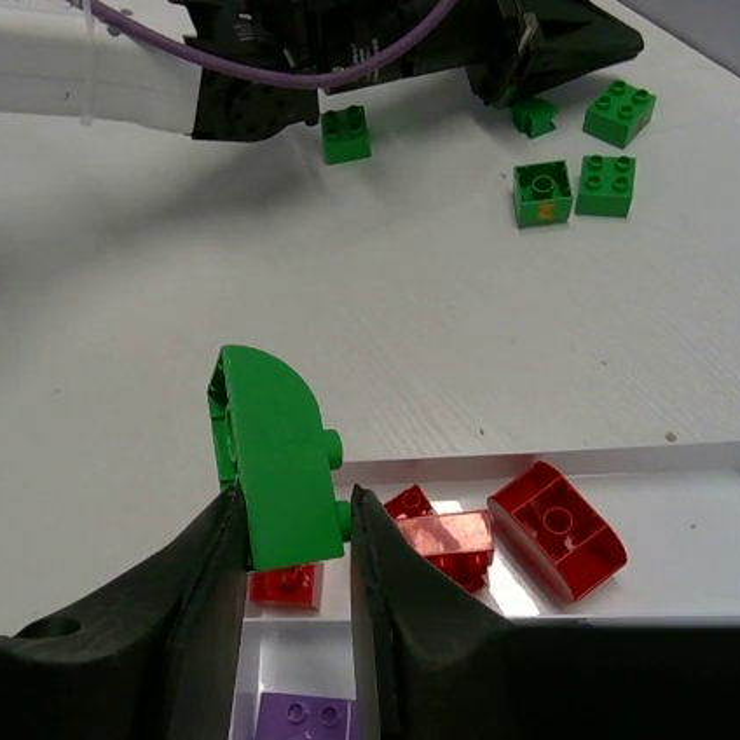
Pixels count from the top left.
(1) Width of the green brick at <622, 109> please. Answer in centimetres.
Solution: Roughly 3.5 centimetres
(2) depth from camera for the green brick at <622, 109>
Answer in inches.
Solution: Roughly 17.0 inches
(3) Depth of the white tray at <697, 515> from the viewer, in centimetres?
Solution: Roughly 34.3 centimetres
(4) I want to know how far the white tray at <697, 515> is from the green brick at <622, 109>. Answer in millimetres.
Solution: Roughly 264 millimetres
